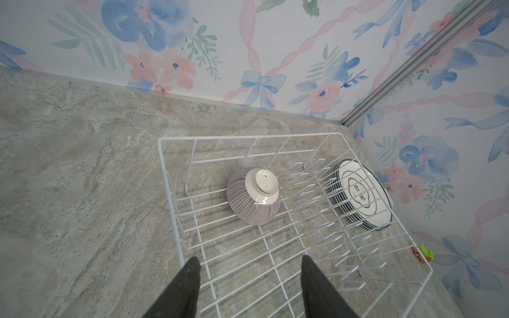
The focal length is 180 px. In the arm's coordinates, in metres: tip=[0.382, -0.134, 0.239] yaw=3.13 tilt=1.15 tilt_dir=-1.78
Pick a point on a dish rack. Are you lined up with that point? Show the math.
Dish rack: at (250, 257)
Where the gripper would land if lowered straight down: (184, 292)
Offset right in the picture ≈ 0.104 m
Offset up in the picture ≈ 0.050 m
Picture right, in the arm's axes = (cos(yaw), sin(yaw)) = (cos(3.13), sin(3.13)) = (-1.000, 0.012)
Picture up, in the arm's axes = (-sin(yaw), cos(yaw)) = (-0.012, -1.000)
Move = offset right * picture right + offset up * picture up = 0.104 * (-1.000, 0.012) + 0.050 * (-0.012, -1.000) = (-0.105, -0.049) m
Target = tip + move = (0.382, -0.134) + (-0.105, -0.049) = (0.277, -0.183) m
Distance to move = sqrt((-0.105)^2 + (-0.049)^2) = 0.116 m
Lined up (within 0.02 m)? 0.116 >= 0.02, so no
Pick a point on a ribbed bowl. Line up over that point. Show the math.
Ribbed bowl: at (257, 214)
Where the gripper would land if lowered straight down: (184, 292)
Offset right in the picture ≈ 0.093 m
Offset up in the picture ≈ 0.103 m
Picture right, in the arm's axes = (cos(yaw), sin(yaw)) = (cos(3.13), sin(3.13)) = (-1.000, 0.012)
Picture up, in the arm's axes = (-sin(yaw), cos(yaw)) = (-0.012, -1.000)
Move = offset right * picture right + offset up * picture up = 0.093 * (-1.000, 0.012) + 0.103 * (-0.012, -1.000) = (-0.094, -0.102) m
Target = tip + move = (0.382, -0.134) + (-0.094, -0.102) = (0.288, -0.236) m
Distance to move = sqrt((-0.094)^2 + (-0.102)^2) = 0.139 m
Lined up already (within 0.02 m)? 0.139 >= 0.02, so no
